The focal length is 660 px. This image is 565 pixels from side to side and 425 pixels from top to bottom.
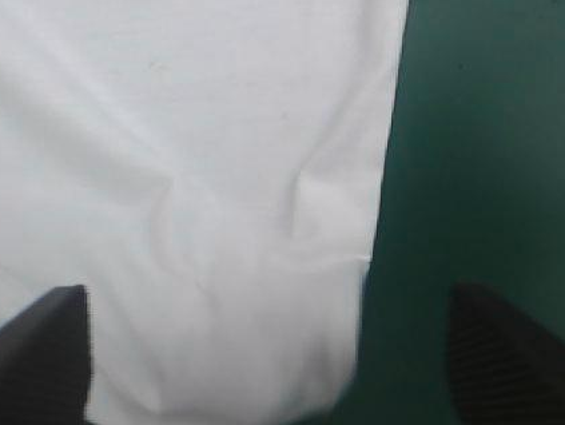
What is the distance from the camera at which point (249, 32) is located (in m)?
0.188

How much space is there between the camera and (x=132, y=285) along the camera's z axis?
21.6 centimetres

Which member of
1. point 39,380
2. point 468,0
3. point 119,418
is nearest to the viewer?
point 39,380

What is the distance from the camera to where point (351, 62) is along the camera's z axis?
184 millimetres

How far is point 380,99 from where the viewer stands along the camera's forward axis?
7.29 inches

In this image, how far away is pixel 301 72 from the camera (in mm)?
187

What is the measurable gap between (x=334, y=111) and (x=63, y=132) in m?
0.088

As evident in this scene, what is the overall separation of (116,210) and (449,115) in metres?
0.107

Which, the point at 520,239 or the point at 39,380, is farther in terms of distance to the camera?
the point at 520,239

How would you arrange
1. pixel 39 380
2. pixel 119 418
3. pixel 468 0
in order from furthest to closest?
1. pixel 119 418
2. pixel 468 0
3. pixel 39 380

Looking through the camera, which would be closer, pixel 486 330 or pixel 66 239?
pixel 486 330

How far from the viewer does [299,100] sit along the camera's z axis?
0.190m

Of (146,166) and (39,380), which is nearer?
(39,380)

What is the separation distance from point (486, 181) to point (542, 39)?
0.131ft

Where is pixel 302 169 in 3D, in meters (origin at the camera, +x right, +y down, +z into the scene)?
(0.006, -0.013, 0.195)

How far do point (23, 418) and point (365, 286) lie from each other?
0.395 feet

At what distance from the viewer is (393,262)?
0.640 ft

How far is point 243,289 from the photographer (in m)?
0.207

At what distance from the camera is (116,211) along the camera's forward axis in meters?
0.212

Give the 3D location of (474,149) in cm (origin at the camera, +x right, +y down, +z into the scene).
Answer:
(5.3, -1.8, 18.3)

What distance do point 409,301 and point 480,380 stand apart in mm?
86

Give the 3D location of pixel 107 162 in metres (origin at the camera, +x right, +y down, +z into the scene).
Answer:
(-0.056, -0.016, 0.208)

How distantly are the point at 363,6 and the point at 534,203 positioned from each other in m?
0.071
